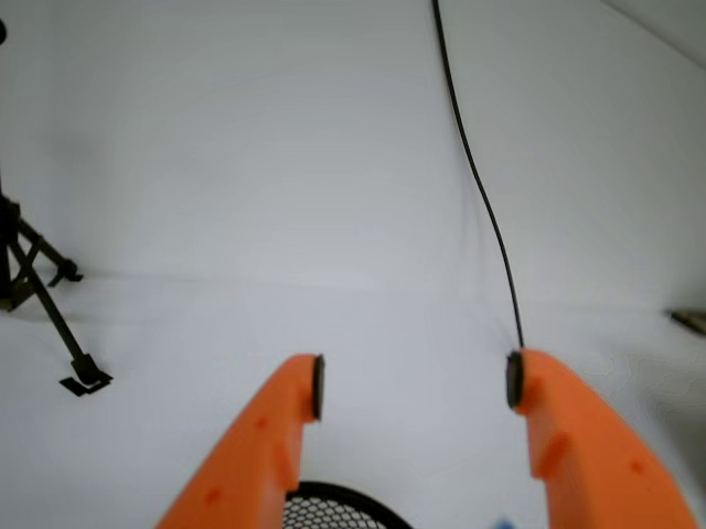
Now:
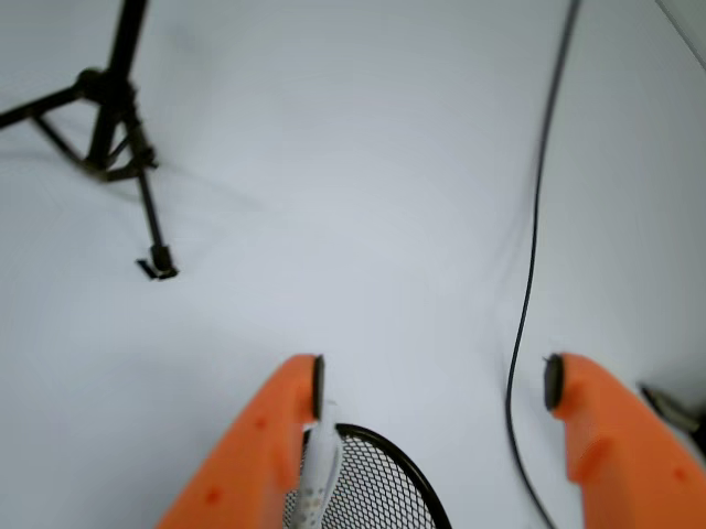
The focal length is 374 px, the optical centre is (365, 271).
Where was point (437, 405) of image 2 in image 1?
[448, 411]
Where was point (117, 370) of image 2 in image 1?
[51, 508]
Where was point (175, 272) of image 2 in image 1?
[108, 380]
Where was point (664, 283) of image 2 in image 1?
[634, 203]
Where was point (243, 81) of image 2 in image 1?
[131, 163]
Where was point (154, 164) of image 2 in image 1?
[78, 277]
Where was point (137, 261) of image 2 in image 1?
[61, 381]
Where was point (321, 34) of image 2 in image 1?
[190, 92]
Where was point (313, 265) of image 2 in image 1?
[271, 316]
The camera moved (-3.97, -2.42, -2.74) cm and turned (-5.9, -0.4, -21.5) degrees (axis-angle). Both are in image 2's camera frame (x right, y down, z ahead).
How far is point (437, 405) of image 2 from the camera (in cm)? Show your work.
In image 1: (448, 411)
Lens distortion: small
With the camera's turn undone = (448, 411) rotated by (5.9, 0.4, 21.5) degrees = (400, 390)
Parallax in x = 400 - 437 = -37 px
Pixels from centre = 400 - 365 = 35 px
Depth = (focal length * move right - pixels from centre * move ahead) / parallax = (374 * (-3.97) - 35 * (-2.74)) / (-37) = (-1484.78 - (-95.9)) / (-37) = -1388.88 / (-37) = 37.5 cm
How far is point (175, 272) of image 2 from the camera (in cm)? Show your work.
In image 1: (108, 380)
Lens distortion: small
With the camera's turn undone = (108, 380) rotated by (5.9, 0.4, 21.5) degrees = (100, 241)
Parallax in x = 100 - 175 = -75 px
Pixels from centre = 100 - 365 = -265 px
Depth = (focal length * move right - pixels from centre * move ahead) / parallax = (374 * (-3.97) - (-265) * (-2.74)) / (-75) = (-1484.78 - 726.1) / (-75) = -2210.88 / (-75) = 29.5 cm
